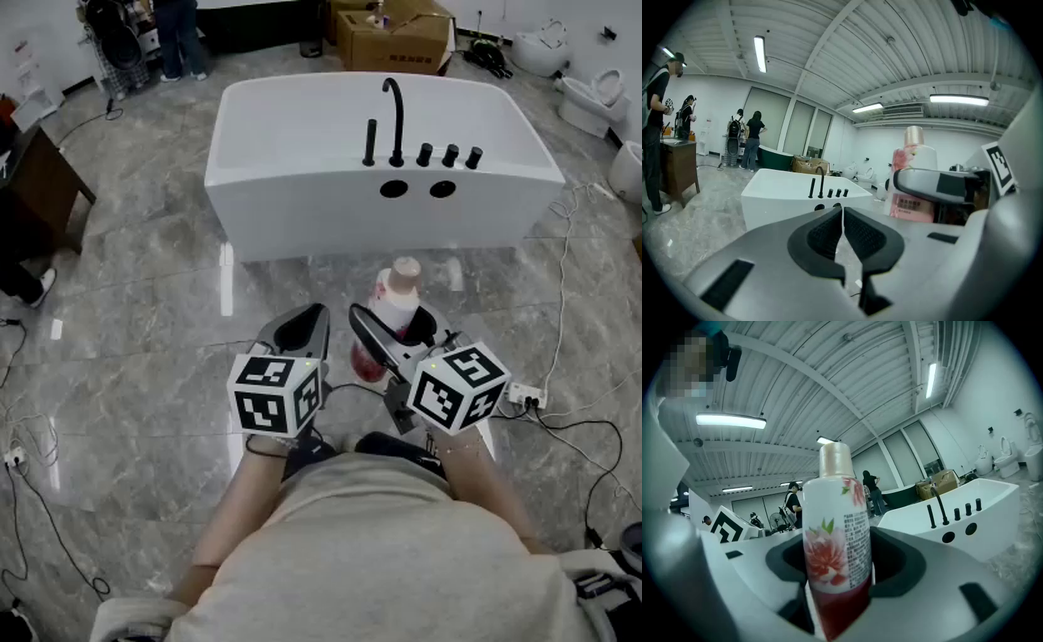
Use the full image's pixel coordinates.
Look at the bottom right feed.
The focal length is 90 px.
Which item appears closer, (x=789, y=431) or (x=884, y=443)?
(x=789, y=431)

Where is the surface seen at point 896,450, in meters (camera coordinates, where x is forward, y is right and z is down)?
(3.475, 2.169, -1.250)

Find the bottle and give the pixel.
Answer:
(837, 541)

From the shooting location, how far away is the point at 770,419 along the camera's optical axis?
1.468 m

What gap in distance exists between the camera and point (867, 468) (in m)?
4.230

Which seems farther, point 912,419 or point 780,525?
point 780,525

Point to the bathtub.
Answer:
[993,509]

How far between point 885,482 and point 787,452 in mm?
3810

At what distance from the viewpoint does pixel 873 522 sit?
8.948ft

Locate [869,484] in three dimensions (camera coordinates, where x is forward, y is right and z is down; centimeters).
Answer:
(300.7, 83.0, 10.5)

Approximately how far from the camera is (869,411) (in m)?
2.341

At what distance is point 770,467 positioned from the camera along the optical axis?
3.071m

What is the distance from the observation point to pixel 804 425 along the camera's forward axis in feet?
6.717

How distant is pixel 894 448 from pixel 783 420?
3872mm

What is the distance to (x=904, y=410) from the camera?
8.463ft

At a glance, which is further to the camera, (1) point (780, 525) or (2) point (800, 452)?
(1) point (780, 525)

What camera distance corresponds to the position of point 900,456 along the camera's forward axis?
3423 millimetres

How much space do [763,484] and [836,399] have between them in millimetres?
5065

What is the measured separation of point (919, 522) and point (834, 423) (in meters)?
2.914
